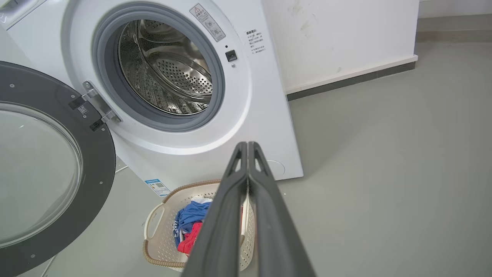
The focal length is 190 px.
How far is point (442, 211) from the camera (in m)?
0.465
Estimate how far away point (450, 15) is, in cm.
111.3
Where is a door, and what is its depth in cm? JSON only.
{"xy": [50, 161], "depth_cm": 44.3}
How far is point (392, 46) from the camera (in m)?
0.906
